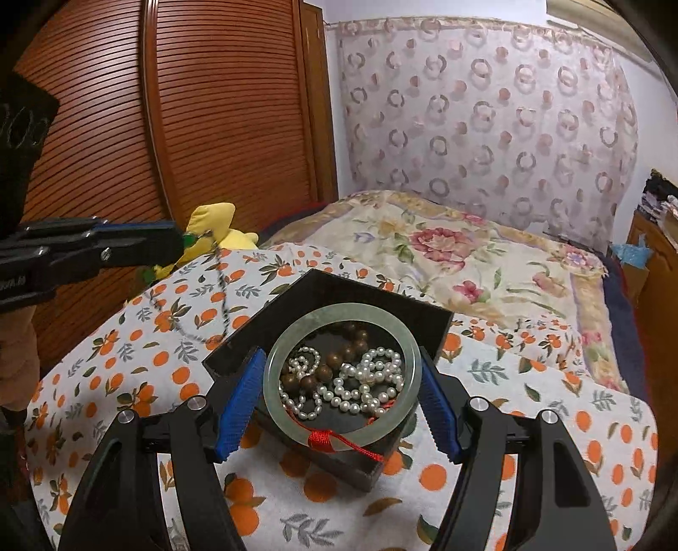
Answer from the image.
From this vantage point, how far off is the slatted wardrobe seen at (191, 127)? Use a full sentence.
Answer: The image puts the slatted wardrobe seen at (191, 127) at a depth of 0.634 m.
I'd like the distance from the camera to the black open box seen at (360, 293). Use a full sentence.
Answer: The black open box seen at (360, 293) sits 0.212 m from the camera.
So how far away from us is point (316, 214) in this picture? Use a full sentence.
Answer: By my estimate, point (316, 214) is 1.130 m from the camera.
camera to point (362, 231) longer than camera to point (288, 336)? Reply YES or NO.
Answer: YES
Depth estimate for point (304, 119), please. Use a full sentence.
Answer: In this image, the depth of point (304, 119) is roughly 1.023 m.
